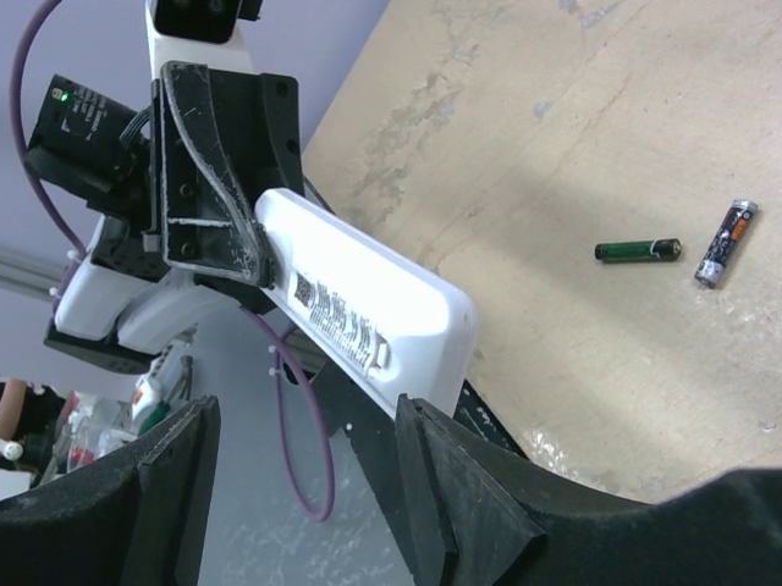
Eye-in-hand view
From this vantage point, how far off is the green battery @ (649, 250)?
A: 11.2 in
B: 23.8 in
Answer: A
left or right of the jaws: the green battery @ (649, 250)
A: left
B: right
Answer: B
